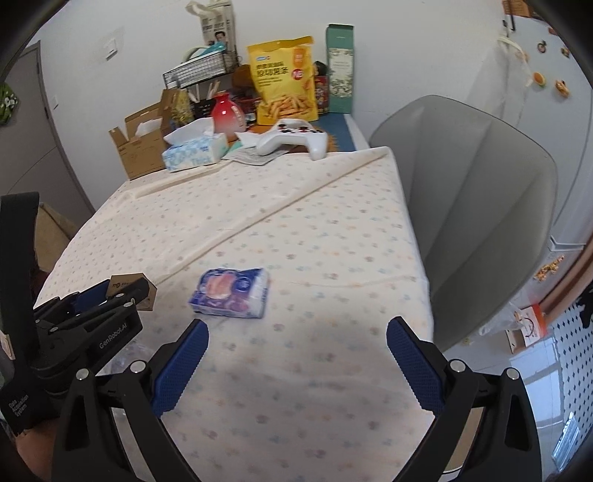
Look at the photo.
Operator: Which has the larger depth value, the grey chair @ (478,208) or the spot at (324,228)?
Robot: The grey chair @ (478,208).
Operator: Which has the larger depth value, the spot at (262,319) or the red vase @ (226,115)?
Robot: The red vase @ (226,115).
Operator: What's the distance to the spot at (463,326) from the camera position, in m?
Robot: 0.352 m.
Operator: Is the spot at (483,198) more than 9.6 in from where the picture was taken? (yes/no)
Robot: Yes.
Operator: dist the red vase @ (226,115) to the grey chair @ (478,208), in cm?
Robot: 62.5 cm.
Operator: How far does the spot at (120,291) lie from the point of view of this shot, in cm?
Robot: 13.6 cm.
